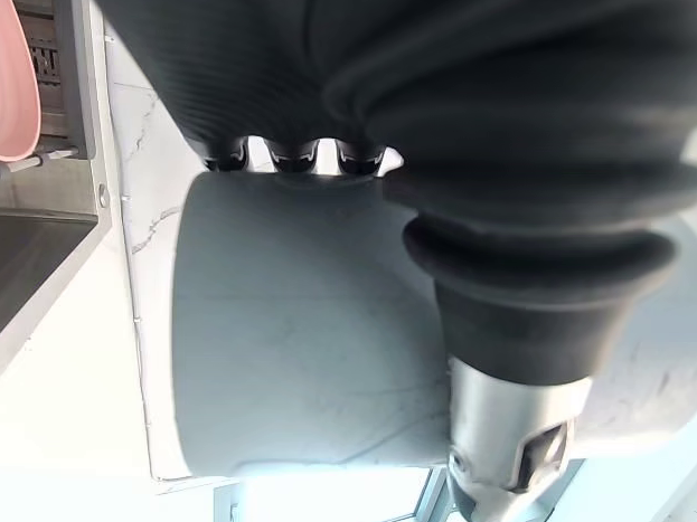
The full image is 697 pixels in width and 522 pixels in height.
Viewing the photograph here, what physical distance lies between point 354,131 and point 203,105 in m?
0.037

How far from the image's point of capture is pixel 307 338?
0.084 meters

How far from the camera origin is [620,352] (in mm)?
88

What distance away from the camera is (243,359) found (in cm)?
8.3

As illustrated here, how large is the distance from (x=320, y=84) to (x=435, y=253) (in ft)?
0.135

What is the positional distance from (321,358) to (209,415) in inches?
1.19

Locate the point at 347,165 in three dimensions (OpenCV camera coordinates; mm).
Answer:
(0, -34, 123)

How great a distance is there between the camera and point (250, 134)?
0.324 ft

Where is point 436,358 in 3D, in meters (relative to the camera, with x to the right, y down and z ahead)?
(0.022, 0.024, 0.082)

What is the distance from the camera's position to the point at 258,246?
9.1cm

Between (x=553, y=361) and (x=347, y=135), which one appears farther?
(x=347, y=135)

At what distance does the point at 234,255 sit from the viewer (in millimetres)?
90

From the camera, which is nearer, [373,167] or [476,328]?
[476,328]

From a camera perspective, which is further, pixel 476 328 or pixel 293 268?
pixel 293 268

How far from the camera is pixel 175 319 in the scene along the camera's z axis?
0.086 metres

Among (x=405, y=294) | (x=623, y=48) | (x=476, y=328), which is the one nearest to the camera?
(x=623, y=48)

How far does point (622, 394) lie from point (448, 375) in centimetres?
5.2

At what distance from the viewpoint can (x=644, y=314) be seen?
88 millimetres

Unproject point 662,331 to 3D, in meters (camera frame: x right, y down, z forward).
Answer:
(0.085, 0.019, 0.088)

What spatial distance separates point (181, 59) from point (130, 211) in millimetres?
617

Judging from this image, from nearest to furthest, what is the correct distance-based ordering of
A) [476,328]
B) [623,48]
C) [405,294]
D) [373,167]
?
[623,48] → [476,328] → [405,294] → [373,167]

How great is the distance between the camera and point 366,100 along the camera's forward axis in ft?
0.203

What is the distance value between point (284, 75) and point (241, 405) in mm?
76
